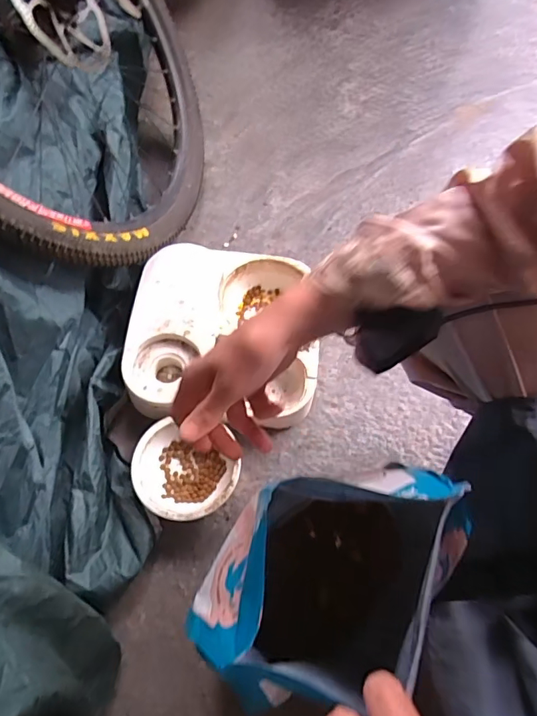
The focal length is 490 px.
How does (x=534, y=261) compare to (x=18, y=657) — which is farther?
(x=18, y=657)

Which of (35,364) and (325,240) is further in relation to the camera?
(325,240)

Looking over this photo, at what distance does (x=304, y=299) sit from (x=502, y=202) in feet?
0.503

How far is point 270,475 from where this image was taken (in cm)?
65.8

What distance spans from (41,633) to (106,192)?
58.9 cm

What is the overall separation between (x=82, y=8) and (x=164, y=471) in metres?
0.624

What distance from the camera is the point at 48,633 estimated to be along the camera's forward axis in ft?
1.568

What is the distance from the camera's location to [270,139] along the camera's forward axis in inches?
37.35

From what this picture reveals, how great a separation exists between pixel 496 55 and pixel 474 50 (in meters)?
0.051

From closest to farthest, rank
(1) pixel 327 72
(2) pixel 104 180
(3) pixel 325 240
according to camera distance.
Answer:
1. (2) pixel 104 180
2. (3) pixel 325 240
3. (1) pixel 327 72

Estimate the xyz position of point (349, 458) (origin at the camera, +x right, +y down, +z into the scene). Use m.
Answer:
(0.111, 0.138, 0.676)

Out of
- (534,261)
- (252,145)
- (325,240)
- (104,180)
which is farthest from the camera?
(252,145)

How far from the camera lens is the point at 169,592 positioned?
59.2 centimetres

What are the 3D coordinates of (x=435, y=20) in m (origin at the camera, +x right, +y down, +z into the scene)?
(0.394, -0.795, 1.159)

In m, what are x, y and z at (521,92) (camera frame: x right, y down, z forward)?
(0.553, -0.581, 1.076)

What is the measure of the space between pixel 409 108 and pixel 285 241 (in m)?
0.449

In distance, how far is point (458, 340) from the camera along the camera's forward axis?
0.438 meters

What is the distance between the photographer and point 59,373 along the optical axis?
636mm

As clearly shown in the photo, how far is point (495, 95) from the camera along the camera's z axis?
3.460ft

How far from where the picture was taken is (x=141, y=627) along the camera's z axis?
1.878ft

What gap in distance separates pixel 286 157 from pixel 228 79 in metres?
0.256

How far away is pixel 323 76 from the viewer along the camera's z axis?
1.049 metres
